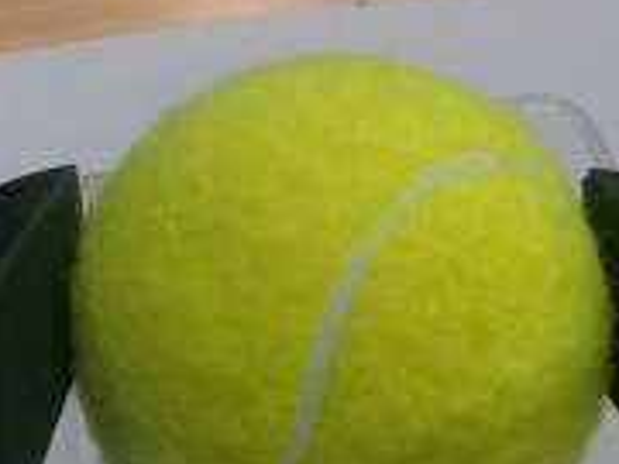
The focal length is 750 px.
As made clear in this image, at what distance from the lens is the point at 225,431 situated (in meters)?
0.08

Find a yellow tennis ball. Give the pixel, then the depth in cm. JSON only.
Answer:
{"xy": [342, 324], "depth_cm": 7.7}

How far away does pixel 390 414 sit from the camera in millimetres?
77

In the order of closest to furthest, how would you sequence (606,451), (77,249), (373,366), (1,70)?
1. (373,366)
2. (77,249)
3. (606,451)
4. (1,70)

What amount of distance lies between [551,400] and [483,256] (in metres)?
0.02

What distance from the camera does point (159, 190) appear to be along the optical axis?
89 millimetres

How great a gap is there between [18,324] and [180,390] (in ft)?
0.07

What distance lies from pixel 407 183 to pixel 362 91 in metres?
0.02

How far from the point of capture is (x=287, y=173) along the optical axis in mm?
82

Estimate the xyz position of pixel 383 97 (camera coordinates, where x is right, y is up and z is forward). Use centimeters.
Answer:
(0.9, 1.6, 9.0)

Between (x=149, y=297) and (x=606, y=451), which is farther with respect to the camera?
(x=606, y=451)

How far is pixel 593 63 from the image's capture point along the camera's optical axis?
30.2cm

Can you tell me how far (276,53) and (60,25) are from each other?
9.9cm

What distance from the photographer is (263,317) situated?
0.08 metres

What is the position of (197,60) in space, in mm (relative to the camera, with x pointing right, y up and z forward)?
(-42, 64, 285)

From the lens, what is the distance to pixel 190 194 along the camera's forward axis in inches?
3.37

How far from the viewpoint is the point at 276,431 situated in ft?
0.26
